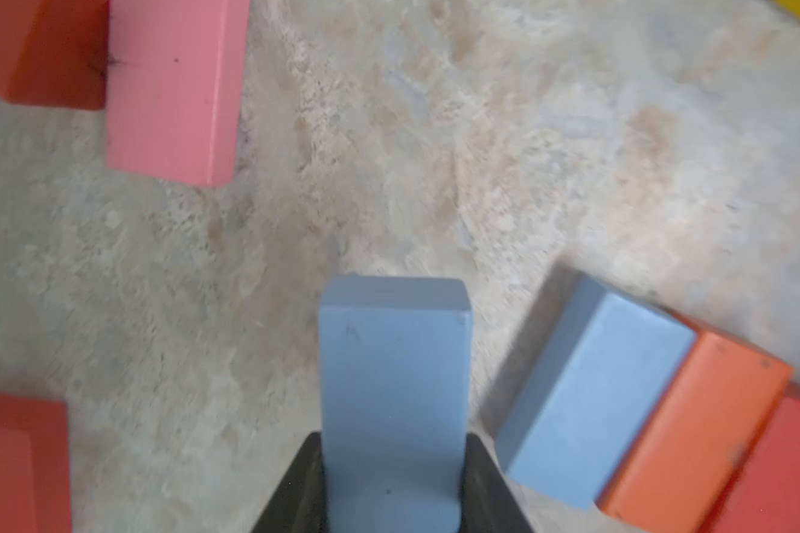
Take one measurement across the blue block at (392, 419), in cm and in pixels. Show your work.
Actual span ≈ 2.7 cm
Edges: (322, 419), (467, 419)
Span in pixels = 467 − 322 = 145 px
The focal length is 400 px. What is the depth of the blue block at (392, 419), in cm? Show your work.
Distance from the camera = focal length × actual span / span in pixels = 400 × 2.7 / 145 = 7.4 cm
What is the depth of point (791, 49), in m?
0.106
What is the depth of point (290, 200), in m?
0.115
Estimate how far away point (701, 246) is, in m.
0.117
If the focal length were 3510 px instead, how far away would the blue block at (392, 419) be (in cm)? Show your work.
Distance from the camera = focal length × actual span / span in pixels = 3510 × 2.7 / 145 = 65.4 cm
